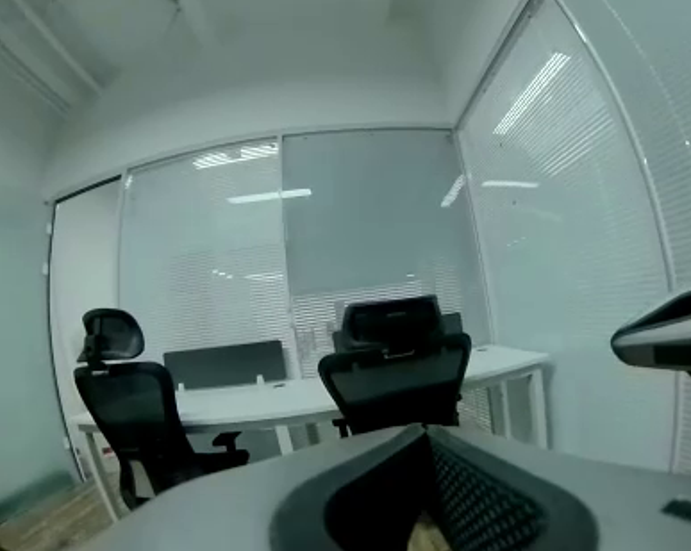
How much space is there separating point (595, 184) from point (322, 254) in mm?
1489

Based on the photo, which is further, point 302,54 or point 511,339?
point 302,54

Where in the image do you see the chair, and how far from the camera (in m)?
[393,359], 0.837 m

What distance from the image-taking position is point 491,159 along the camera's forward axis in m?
1.389

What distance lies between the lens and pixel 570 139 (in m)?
0.775

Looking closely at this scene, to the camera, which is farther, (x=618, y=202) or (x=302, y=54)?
(x=302, y=54)

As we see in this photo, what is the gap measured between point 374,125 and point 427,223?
84.4cm

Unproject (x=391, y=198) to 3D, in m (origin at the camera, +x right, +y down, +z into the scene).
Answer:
(0.298, -0.523, 1.780)

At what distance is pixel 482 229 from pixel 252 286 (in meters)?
1.525

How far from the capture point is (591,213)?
2.376ft

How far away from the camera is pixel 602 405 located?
2.234ft

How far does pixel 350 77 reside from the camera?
6.449 ft

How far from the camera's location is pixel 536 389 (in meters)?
0.987

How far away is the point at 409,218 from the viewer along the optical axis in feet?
5.751

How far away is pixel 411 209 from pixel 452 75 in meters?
1.151

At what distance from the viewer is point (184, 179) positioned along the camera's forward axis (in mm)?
1874

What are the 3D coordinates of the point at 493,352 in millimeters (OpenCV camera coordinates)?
(834, 446, 1342)

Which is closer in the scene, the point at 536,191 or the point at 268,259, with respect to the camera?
the point at 536,191
